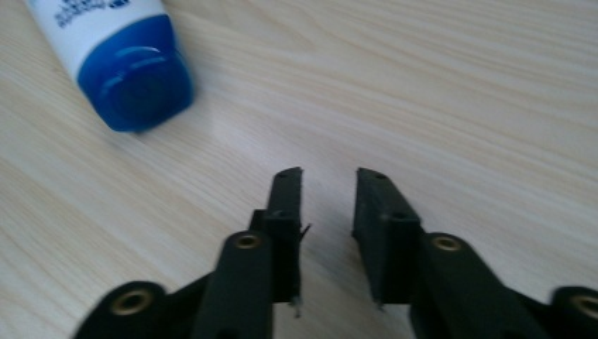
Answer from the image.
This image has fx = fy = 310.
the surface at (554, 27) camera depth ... 162 millimetres
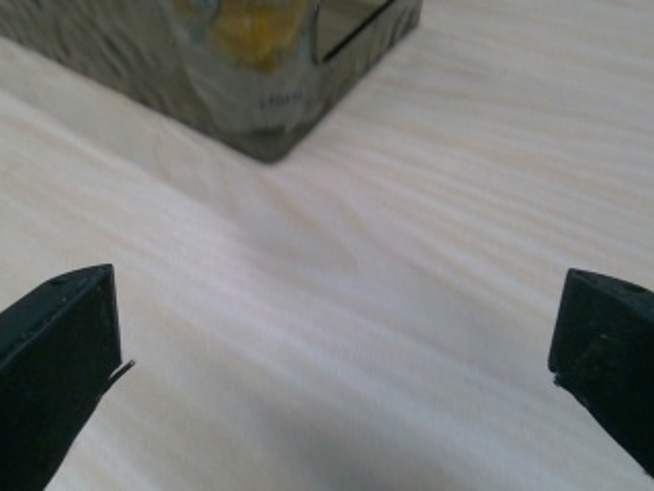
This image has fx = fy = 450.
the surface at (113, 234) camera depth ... 179 millimetres
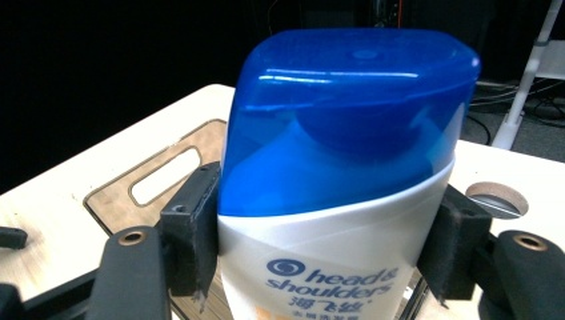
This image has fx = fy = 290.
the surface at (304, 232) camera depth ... 65 millimetres
